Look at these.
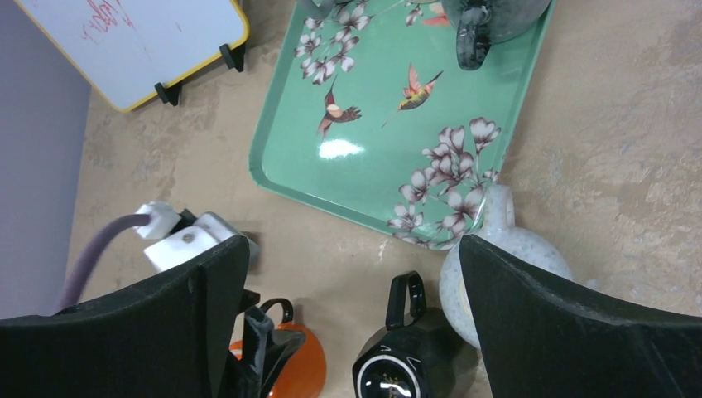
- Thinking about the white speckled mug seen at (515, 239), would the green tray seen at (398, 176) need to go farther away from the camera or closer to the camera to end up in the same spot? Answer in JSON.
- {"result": "closer"}
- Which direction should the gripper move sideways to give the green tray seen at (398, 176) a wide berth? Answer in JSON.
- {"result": "left"}
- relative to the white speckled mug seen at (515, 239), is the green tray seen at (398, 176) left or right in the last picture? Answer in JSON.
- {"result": "left"}
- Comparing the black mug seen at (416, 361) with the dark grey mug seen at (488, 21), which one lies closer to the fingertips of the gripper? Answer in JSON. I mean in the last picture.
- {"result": "black mug"}
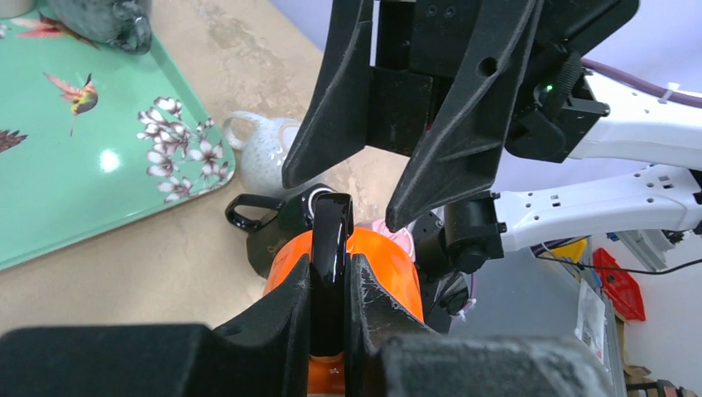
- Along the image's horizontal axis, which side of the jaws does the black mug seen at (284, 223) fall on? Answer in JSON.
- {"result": "left"}
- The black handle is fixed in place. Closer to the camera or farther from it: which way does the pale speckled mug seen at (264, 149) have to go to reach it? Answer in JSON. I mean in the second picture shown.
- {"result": "closer"}
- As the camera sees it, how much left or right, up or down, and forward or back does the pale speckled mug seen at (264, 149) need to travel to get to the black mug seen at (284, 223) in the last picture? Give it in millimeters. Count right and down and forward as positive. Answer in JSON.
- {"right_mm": 29, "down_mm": 77, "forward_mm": -38}
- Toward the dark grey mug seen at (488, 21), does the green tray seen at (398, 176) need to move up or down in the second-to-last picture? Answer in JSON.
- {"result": "up"}
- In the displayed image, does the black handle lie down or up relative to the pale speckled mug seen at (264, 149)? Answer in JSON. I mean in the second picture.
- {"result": "down"}
